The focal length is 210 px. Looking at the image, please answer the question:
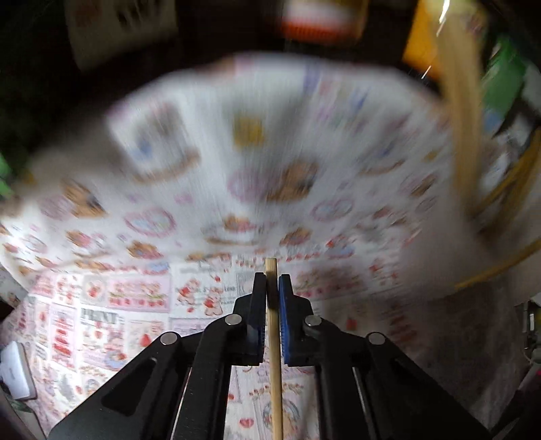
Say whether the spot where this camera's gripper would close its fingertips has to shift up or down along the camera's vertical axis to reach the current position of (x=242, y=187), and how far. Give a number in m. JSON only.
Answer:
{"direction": "up", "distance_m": 0.056}

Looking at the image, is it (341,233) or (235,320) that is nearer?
(235,320)

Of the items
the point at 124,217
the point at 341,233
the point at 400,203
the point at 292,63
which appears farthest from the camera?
the point at 341,233

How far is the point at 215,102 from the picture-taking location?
6.7cm

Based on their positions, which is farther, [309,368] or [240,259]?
[240,259]

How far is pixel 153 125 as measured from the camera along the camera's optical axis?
6.7 cm

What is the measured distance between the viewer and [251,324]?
2.99 inches

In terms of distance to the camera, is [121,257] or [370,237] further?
[370,237]

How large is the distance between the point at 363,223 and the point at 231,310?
0.138m

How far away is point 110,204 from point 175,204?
0.043m

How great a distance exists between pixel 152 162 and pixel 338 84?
0.089 metres

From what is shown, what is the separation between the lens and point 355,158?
10.8 centimetres

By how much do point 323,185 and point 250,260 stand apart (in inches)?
3.45

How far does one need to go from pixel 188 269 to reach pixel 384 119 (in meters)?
0.177

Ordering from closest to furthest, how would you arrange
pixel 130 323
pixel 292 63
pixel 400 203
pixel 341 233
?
pixel 292 63, pixel 130 323, pixel 400 203, pixel 341 233

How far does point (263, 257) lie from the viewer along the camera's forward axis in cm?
17.5

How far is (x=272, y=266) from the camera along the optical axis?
0.128 metres

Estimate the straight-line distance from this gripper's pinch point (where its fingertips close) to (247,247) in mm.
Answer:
52

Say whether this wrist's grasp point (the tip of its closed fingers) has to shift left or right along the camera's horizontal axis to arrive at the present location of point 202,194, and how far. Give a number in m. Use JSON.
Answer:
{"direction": "left", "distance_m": 0.037}

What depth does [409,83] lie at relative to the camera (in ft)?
0.229

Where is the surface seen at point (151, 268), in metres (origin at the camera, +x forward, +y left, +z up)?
(0.162, 0.105, -0.038)

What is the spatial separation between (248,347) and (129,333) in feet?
0.439

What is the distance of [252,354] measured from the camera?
6.4cm

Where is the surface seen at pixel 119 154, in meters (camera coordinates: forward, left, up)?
(0.073, 0.069, 0.032)

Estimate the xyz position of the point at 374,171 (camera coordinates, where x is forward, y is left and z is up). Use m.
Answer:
(0.121, -0.069, 0.035)

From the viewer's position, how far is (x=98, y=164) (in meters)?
0.073

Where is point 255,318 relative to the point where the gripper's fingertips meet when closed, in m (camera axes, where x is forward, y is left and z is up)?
(-0.051, 0.006, -0.003)
